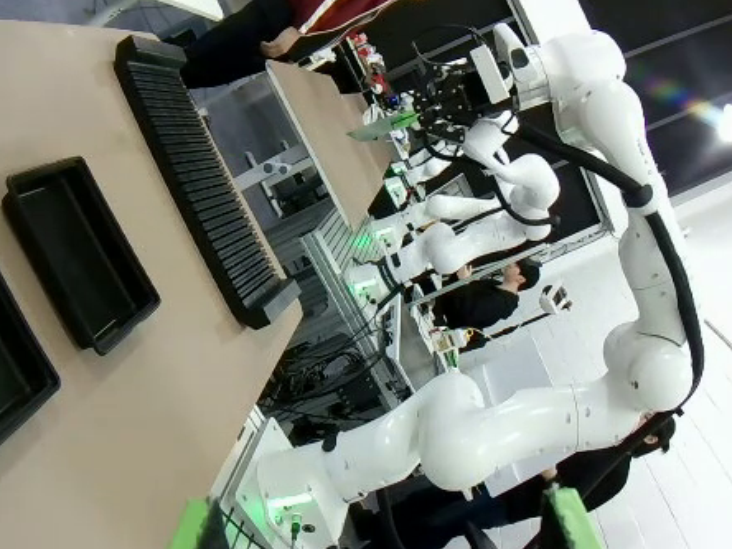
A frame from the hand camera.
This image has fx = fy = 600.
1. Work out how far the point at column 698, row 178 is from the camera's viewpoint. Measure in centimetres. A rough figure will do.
About 410 centimetres
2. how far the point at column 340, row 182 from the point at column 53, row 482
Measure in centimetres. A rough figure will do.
About 162 centimetres
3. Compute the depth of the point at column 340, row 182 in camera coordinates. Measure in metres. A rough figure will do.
About 1.95 metres
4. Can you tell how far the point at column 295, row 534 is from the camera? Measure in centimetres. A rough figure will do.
About 94 centimetres
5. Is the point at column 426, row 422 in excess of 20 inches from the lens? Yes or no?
Yes
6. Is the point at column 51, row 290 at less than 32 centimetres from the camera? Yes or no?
No
